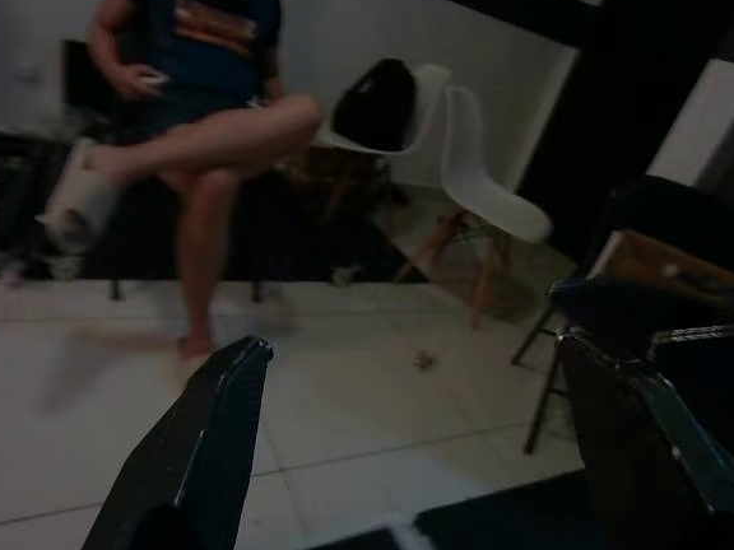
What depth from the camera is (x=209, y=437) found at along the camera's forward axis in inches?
2.98

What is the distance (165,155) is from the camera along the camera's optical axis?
39.20 inches

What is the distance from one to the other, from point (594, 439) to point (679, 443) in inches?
0.76

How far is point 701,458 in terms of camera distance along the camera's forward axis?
6.9cm

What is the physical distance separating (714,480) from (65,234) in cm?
102.1

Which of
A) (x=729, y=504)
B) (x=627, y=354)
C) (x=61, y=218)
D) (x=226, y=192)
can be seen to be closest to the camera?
(x=729, y=504)

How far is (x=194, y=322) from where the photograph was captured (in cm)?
119.6

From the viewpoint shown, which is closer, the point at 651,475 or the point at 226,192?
the point at 651,475

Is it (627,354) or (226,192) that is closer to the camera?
(627,354)

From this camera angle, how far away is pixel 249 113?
1.056 m

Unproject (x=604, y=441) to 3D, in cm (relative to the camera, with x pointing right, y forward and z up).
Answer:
(4.0, 8.6, -2.8)

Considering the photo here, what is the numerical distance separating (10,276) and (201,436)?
153.8 cm

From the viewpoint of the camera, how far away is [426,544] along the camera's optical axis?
998 mm

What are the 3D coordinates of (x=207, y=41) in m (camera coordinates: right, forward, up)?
(-0.398, 1.310, 0.584)

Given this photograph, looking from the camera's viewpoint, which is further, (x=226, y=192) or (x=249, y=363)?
(x=226, y=192)

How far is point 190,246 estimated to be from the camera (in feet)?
3.599

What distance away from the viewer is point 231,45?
134.1 cm

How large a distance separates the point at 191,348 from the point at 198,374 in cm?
120.4

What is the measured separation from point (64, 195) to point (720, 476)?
1053 mm

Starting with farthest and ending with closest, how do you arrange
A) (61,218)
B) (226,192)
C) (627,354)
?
1. (226,192)
2. (61,218)
3. (627,354)

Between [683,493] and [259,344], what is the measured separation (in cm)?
7.6

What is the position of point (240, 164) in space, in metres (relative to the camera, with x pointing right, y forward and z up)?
(-0.258, 1.069, 0.225)

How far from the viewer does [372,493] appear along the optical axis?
1.070 metres
